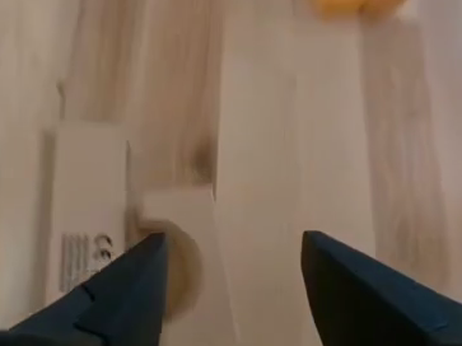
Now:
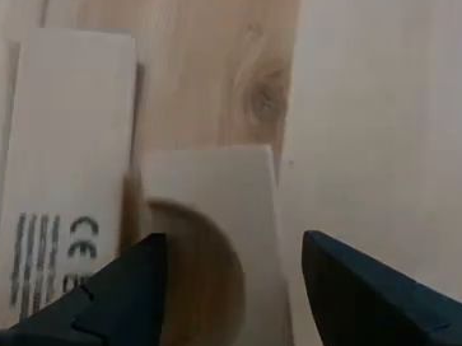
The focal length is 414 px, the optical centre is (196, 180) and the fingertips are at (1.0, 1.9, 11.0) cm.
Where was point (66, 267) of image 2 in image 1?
[94, 266]
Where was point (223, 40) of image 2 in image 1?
[175, 125]
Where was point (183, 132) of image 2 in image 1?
[155, 183]
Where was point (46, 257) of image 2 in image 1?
[81, 261]
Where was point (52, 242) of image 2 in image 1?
[84, 251]
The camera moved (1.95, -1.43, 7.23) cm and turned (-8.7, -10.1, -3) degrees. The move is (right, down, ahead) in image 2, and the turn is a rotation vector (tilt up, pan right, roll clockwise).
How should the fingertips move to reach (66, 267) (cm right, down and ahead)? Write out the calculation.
Same point in image 1: (94, 266)
Lens distortion: small
Without the rotation = (94, 266) rotated by (8.7, 10.1, 3) degrees = (168, 197)
Parallax in x = 168 − 66 = 102 px
Pixels from centre = 168 − 196 = -28 px
Depth = (focal length × move right − pixels from centre × move ahead) / parallax = (414 × 1.95 − (-28) × 7.23) / 102 = (807.3 − (-202.44)) / 102 = 1009.74 / 102 = 9.9 cm
Right of the camera = (x − centre x) × depth / focal length = (66 − 196) × 9.9 / 414 = -3.1 cm
Down from the camera = (y − centre y) × depth / focal length = (267 − 180) × 9.9 / 414 = 2.1 cm
Offset = (right, down, depth) − fingertips = (-3.1, 2.1, 9.9) − (1.0, 1.9, 11.0) = (-4.1, 0.2, -1.1) cm
Between the fingers? maybe
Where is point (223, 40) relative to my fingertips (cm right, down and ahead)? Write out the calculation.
Same point in image 1: (175, 125)
Lens distortion: small
Without the rotation = (175, 125) rotated by (8.7, 10.1, 3) degrees = (254, 59)
Parallax in x = 254 − 223 = 31 px
Pixels from centre = 254 − 196 = 58 px
Depth = (focal length × move right − pixels from centre × move ahead) / parallax = (414 × 1.95 − 58 × 7.23) / 31 = (807.3 − 419.34) / 31 = 387.96 / 31 = 12.5 cm
Right of the camera = (x − centre x) × depth / focal length = (223 − 196) × 12.5 / 414 = 0.8 cm
Down from the camera = (y − centre y) × depth / focal length = (40 − 180) × 12.5 / 414 = -4.2 cm
Offset = (right, down, depth) − fingertips = (0.8, -4.2, 12.5) − (1.0, 1.9, 11.0) = (-0.2, -6.1, 1.5) cm
Between the fingers? no
